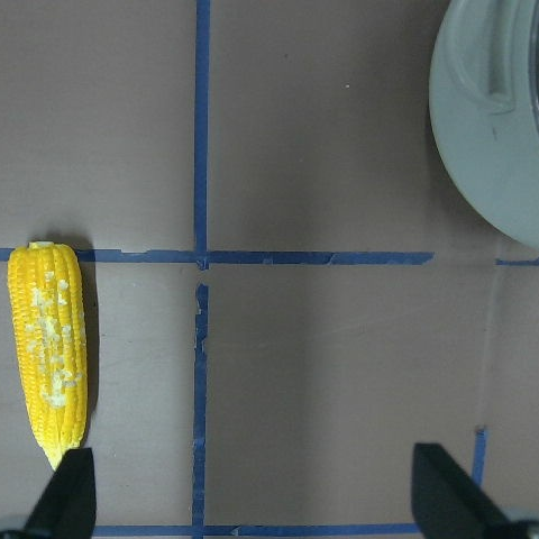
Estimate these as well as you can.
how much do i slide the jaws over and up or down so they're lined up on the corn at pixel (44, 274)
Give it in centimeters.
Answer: Left: 13 cm, up: 3 cm.
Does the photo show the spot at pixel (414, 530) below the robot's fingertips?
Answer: Yes.
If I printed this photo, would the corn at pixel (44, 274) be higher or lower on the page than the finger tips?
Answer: Higher.
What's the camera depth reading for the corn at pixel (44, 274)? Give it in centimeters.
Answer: 37 cm.
